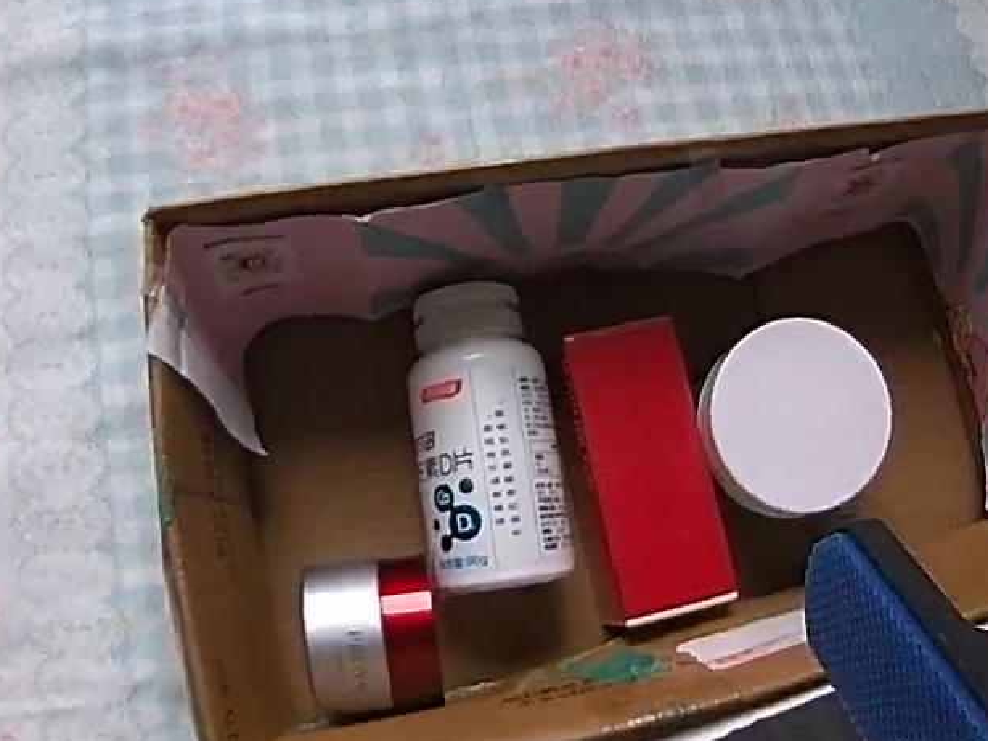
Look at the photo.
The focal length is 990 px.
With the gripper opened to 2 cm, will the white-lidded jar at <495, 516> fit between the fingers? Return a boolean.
False

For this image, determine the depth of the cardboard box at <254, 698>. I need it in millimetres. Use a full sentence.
The cardboard box at <254, 698> is at a depth of 278 mm.

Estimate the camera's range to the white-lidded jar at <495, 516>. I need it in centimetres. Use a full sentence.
The z-distance from the camera to the white-lidded jar at <495, 516> is 31.1 cm.

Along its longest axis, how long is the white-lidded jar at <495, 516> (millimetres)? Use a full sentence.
The true length of the white-lidded jar at <495, 516>, not its pixel size, is 106 mm.

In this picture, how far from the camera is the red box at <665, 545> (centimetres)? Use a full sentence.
The estimated depth of the red box at <665, 545> from the camera is 31.5 cm.

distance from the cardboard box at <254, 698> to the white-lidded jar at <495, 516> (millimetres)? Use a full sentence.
A straight line from the cardboard box at <254, 698> to the white-lidded jar at <495, 516> would be 97 mm long.

